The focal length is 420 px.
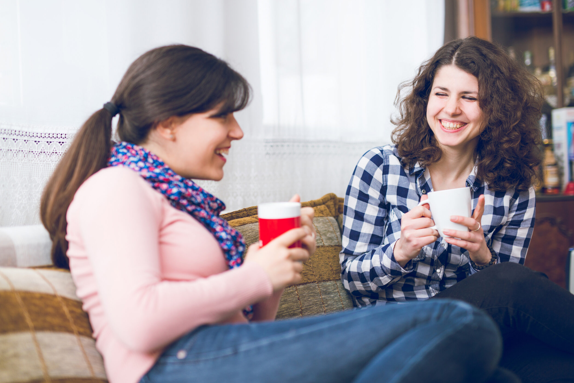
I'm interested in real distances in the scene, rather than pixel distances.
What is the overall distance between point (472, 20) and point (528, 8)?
0.41 m

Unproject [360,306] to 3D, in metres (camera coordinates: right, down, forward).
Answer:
(0.23, 0.36, 1.31)

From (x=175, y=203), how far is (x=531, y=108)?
1.19 m

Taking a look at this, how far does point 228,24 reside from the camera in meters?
1.53

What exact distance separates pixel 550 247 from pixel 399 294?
1.24 m

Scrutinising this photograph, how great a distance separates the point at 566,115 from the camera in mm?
2170

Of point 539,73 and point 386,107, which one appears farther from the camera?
point 539,73

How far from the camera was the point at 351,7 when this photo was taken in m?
1.78

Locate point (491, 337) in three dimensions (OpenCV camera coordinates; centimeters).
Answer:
(34, 24, 69)

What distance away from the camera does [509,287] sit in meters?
1.03

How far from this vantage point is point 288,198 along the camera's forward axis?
1.66 m

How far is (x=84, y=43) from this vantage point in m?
1.24

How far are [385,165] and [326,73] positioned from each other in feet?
1.95

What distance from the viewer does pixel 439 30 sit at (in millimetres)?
2001

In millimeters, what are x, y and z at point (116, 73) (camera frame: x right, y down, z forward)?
(-520, -359, 1285)

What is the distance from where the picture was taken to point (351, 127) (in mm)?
1791

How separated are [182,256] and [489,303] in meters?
0.76

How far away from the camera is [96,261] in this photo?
64 cm

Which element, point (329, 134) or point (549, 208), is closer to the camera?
point (329, 134)

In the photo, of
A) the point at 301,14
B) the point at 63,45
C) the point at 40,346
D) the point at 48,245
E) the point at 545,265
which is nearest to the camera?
the point at 40,346

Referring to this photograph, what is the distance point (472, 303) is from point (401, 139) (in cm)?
56

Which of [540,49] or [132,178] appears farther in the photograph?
[540,49]

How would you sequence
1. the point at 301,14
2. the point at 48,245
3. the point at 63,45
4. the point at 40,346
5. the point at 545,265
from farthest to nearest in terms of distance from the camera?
1. the point at 545,265
2. the point at 301,14
3. the point at 63,45
4. the point at 48,245
5. the point at 40,346
